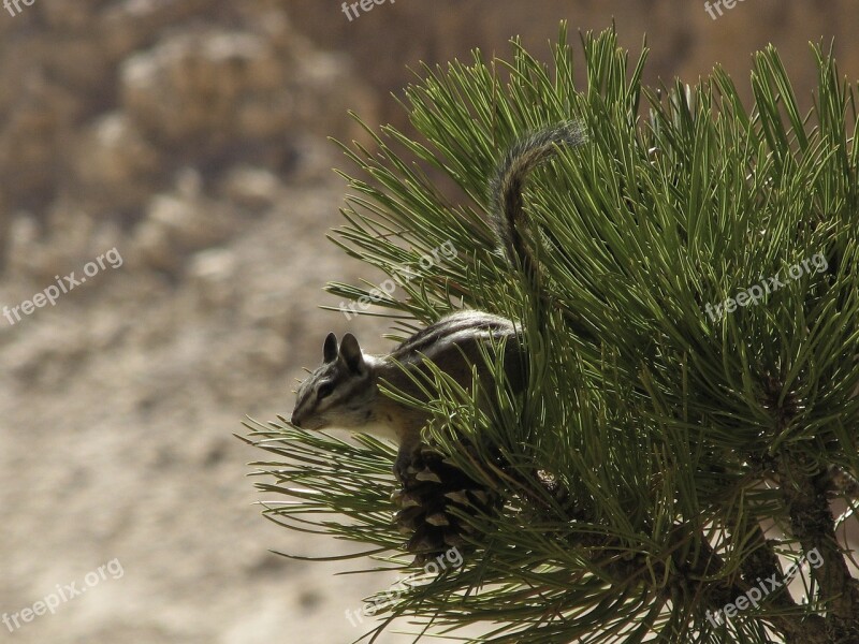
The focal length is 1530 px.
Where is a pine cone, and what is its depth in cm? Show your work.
Position in the image: (437, 506)
Edges: (421, 565), (466, 447)
Size in pixels = sqrt((466 - 421)**2 + (565 - 447)**2) = 126 px
True size ~ 5.0 cm
Depth = focal length * true size / size in pixels = 1530 * 5.0 / 126 = 60.7 cm
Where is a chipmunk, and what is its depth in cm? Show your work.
Position in the image: (433, 342)
Edges: (352, 429), (581, 133)
Size in pixels = sqrt((581 - 352)**2 + (429 - 133)**2) = 374 px
True size ~ 15.3 cm
Depth = focal length * true size / size in pixels = 1530 * 15.3 / 374 = 62.6 cm
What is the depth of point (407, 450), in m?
0.62
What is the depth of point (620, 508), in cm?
60.1
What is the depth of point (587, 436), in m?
0.60
